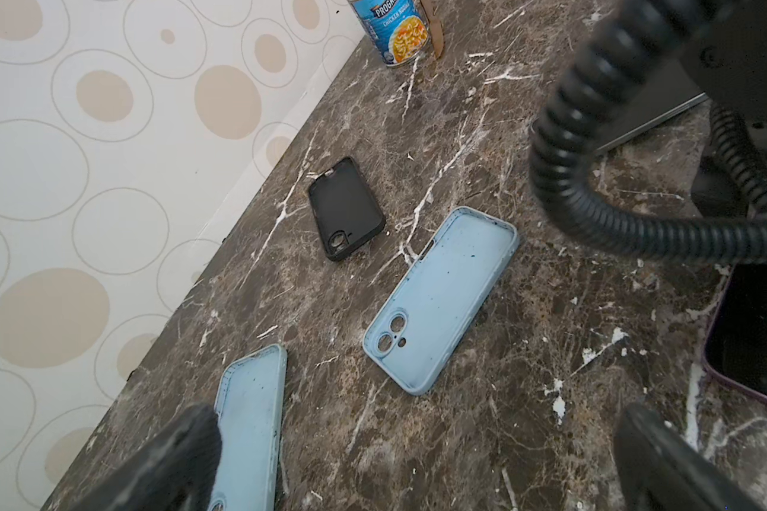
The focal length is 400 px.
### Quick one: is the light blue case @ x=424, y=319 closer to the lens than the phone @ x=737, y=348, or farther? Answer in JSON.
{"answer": "farther"}

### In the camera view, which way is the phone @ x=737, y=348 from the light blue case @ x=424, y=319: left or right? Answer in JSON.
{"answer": "right"}

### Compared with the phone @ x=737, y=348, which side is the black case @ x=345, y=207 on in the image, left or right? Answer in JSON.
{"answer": "left"}

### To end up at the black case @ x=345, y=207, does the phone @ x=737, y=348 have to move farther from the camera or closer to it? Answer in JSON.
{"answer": "farther"}

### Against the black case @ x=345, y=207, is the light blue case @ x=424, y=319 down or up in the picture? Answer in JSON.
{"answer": "down"}

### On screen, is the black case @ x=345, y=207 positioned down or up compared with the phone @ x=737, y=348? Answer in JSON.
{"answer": "up"}

